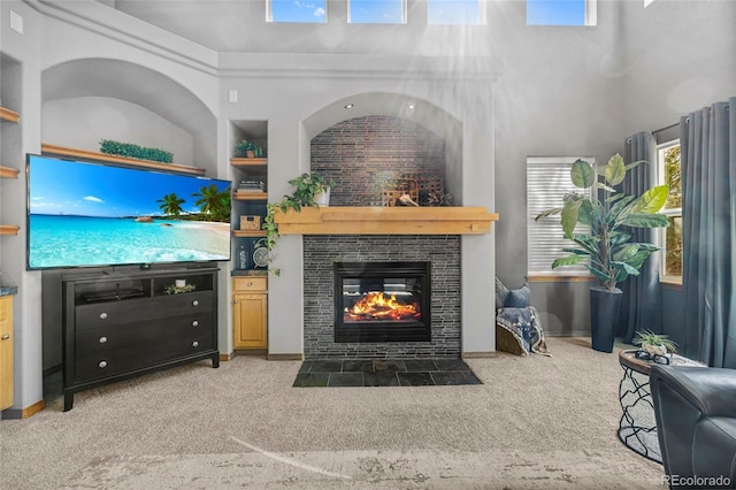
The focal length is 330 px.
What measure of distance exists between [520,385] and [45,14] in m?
5.04

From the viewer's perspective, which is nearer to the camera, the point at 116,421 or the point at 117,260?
the point at 116,421

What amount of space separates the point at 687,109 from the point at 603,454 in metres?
3.84

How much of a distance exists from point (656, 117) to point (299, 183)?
436 centimetres

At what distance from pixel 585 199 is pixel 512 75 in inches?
78.2

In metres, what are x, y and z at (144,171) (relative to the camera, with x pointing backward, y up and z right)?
(-3.04, 0.67, -2.06)

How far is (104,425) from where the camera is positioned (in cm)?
238

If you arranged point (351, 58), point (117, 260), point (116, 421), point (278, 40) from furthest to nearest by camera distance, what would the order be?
point (278, 40) → point (351, 58) → point (117, 260) → point (116, 421)

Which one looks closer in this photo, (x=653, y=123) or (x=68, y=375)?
(x=68, y=375)

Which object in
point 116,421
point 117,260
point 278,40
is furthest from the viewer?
point 278,40

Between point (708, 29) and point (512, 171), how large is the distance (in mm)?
2292

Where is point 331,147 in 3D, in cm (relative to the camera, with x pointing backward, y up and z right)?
(-422, 124, -46)

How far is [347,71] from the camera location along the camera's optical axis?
361 centimetres

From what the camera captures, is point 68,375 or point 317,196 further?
point 317,196

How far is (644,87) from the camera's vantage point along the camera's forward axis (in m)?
4.18

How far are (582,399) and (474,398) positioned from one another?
2.88ft

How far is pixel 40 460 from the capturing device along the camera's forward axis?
2002 millimetres

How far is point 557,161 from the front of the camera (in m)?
4.51

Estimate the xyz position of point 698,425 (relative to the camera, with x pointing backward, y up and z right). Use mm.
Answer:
(-1376, -748, 1374)

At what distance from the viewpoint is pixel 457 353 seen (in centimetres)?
369

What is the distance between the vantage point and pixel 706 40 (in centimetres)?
349

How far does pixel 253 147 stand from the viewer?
12.3 feet

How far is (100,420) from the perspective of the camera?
244cm
